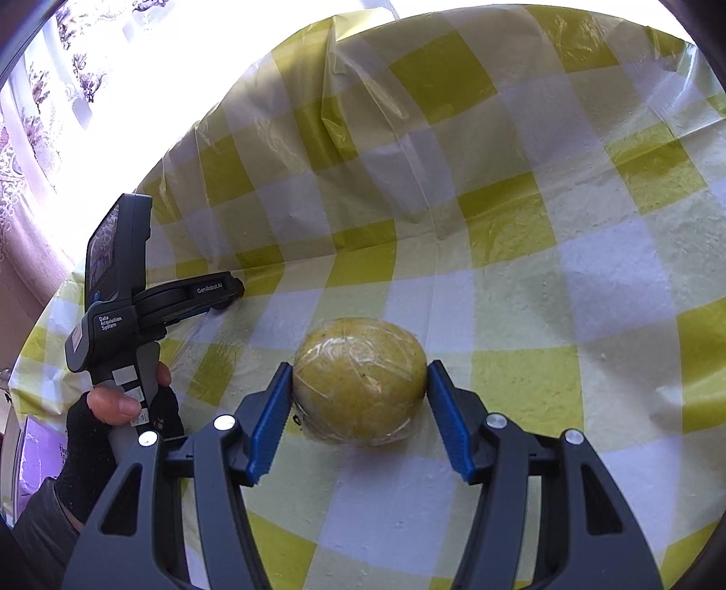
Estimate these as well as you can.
> Judging by the image, how wide do you think the plastic-wrapped green fruit is?
5.3 cm.
